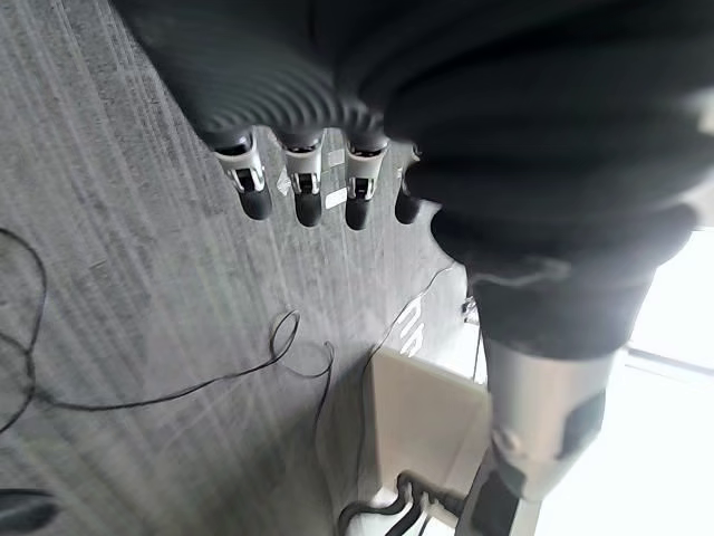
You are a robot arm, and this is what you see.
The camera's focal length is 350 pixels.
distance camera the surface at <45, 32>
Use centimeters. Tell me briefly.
I'd estimate 45.8 cm.
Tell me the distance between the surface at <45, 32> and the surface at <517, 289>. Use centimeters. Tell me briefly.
~70.0 cm
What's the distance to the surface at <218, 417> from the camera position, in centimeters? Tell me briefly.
87.9 cm.
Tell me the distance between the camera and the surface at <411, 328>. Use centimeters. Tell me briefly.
The depth is 186.8 cm.
